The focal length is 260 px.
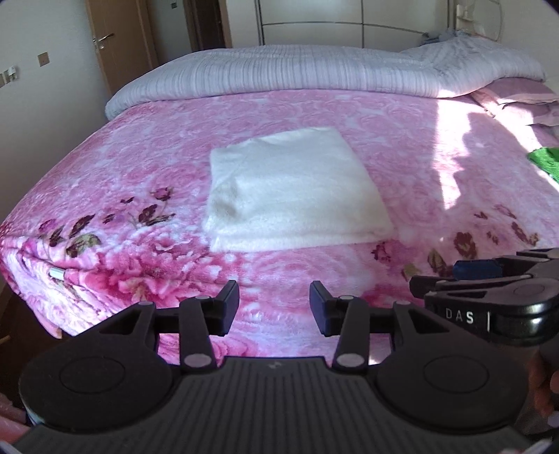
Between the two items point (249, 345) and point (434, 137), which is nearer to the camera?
point (249, 345)

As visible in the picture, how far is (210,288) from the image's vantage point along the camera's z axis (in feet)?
0.944

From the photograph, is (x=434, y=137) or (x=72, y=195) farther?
(x=434, y=137)

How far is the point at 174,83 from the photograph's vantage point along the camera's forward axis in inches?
34.03

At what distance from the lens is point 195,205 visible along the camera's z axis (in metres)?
0.405

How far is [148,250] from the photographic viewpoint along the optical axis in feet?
1.100

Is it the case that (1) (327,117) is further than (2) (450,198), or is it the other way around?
(1) (327,117)

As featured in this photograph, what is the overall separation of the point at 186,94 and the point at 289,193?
2.712 ft

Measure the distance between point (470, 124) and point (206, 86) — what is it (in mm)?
946

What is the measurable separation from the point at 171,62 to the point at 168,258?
1.088m

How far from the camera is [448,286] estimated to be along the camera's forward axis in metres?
0.139

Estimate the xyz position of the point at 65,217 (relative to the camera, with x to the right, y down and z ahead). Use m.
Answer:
(-0.435, -0.022, 0.409)

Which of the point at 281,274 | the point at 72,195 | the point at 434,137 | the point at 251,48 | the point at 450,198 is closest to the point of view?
the point at 281,274

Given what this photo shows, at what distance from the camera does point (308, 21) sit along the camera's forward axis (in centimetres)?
164.1

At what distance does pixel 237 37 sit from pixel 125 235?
2.187m

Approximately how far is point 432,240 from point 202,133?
594 millimetres

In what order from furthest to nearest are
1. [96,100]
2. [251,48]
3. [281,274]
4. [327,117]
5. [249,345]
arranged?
[96,100]
[251,48]
[327,117]
[281,274]
[249,345]

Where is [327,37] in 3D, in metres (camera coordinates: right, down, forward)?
(0.449, -1.607, 1.716)

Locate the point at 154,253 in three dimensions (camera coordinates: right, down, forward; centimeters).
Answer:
(-16.6, 3.6, 33.1)

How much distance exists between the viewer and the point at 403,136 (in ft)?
1.806

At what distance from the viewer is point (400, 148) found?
0.502m

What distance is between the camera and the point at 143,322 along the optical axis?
7.6 centimetres

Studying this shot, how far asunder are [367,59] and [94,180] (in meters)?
1.022
